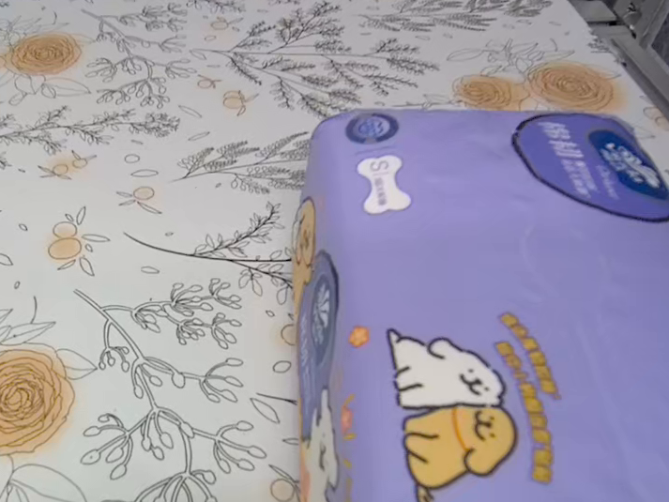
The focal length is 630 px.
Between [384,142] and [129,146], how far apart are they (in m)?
0.131

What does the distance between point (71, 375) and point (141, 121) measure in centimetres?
13.7

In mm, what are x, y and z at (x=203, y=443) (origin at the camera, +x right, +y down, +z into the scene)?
(-40, 55, 187)

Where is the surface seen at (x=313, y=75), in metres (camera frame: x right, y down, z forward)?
(-0.014, -0.080, 0.335)

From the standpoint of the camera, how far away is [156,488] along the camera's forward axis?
0.174 m

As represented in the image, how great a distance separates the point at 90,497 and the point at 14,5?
301 millimetres

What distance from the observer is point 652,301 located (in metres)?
0.168

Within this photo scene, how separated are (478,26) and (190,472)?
291mm

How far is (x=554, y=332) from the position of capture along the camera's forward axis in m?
0.157

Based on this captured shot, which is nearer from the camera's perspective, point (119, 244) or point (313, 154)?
point (313, 154)

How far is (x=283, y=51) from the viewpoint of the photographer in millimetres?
347

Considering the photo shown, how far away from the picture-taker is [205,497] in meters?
0.176

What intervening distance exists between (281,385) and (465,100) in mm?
180

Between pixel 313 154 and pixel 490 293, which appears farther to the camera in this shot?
pixel 313 154

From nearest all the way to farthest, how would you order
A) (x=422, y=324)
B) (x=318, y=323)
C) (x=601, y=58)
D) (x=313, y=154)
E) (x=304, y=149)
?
(x=422, y=324), (x=318, y=323), (x=313, y=154), (x=304, y=149), (x=601, y=58)

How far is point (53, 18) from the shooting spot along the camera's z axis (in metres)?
0.347

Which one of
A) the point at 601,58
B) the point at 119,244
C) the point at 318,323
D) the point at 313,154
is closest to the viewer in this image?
the point at 318,323

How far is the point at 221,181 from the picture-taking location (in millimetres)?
271

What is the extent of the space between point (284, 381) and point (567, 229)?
88mm

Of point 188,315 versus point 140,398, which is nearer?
point 140,398

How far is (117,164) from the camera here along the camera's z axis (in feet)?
0.880

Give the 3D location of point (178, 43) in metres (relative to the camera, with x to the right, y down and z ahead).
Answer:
(-0.085, -0.104, 0.343)

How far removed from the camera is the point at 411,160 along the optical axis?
0.193 meters
